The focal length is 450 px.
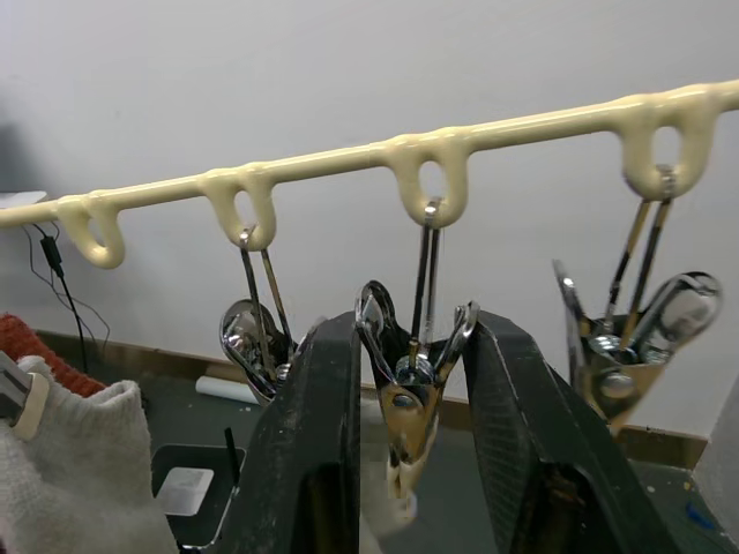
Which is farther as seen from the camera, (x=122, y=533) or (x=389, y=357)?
(x=122, y=533)

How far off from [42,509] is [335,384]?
141 mm

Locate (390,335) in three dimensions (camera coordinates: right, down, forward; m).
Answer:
(0.005, 0.014, 0.105)

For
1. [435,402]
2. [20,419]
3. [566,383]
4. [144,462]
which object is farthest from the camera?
[144,462]

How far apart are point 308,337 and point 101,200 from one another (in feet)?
0.308

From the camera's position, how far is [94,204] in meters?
0.139

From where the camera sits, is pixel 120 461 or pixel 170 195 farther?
pixel 120 461

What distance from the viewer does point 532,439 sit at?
63 mm

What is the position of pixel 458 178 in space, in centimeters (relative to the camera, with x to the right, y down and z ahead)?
(2.3, -2.5, 11.6)

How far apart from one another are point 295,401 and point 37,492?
135 millimetres

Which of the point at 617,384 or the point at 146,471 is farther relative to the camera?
the point at 146,471

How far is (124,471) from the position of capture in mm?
195

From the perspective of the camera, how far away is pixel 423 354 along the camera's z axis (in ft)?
0.346

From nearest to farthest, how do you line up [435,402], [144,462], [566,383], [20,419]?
[566,383] < [435,402] < [20,419] < [144,462]

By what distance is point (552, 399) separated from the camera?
6.9 cm

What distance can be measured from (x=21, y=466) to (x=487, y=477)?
0.494ft

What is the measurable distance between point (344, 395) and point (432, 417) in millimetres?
43

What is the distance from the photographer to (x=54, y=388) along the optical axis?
0.536 feet

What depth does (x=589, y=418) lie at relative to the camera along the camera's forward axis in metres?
0.066

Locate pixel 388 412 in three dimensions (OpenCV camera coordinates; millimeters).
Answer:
(4, 32, 105)

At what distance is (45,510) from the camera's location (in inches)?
5.81

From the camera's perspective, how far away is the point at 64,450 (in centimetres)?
16.5

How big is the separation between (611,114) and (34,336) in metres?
0.229
